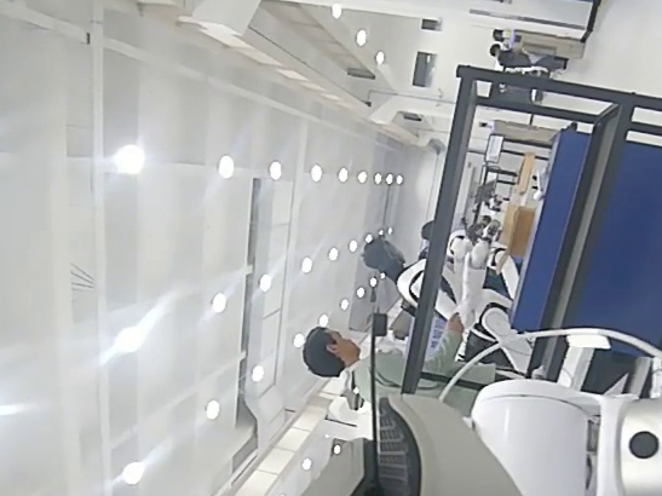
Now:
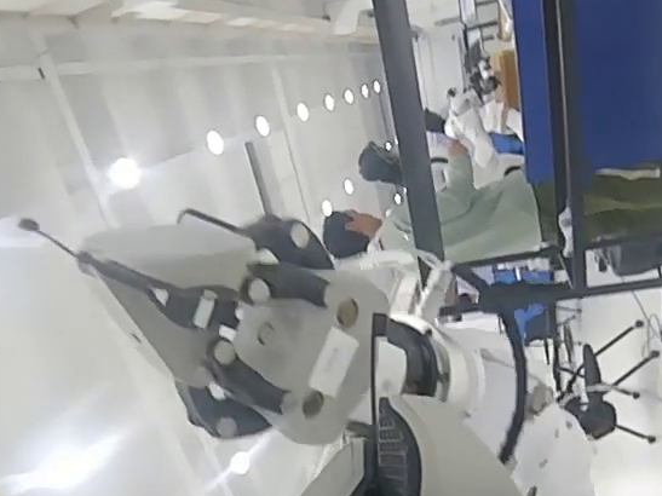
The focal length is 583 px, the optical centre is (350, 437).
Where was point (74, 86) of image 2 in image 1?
[114, 63]
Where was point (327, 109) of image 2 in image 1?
[338, 180]
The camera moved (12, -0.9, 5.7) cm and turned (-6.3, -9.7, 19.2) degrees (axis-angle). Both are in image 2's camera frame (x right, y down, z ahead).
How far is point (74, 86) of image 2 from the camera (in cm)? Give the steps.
In image 1: (114, 63)
Lens distortion: too large to triangulate
Depth by eye ≈ 450.2 cm
